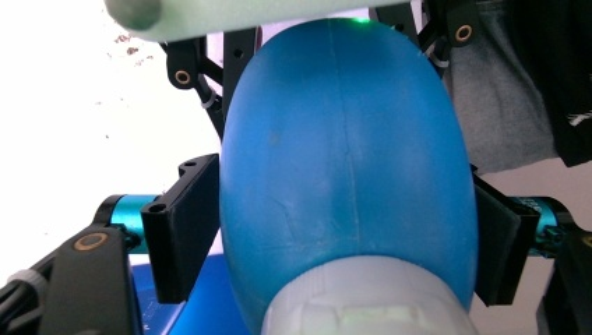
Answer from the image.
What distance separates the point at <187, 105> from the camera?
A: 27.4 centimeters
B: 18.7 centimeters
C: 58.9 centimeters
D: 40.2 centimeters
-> A
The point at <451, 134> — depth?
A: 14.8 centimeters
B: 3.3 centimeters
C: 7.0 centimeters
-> C
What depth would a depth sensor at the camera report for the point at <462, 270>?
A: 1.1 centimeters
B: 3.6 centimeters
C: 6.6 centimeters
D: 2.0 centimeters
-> C
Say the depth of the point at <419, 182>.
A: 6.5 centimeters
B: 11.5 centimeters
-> A
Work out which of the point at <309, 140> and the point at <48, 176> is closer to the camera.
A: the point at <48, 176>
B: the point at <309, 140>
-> B
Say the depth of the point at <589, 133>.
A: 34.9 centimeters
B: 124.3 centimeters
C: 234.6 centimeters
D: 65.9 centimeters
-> A
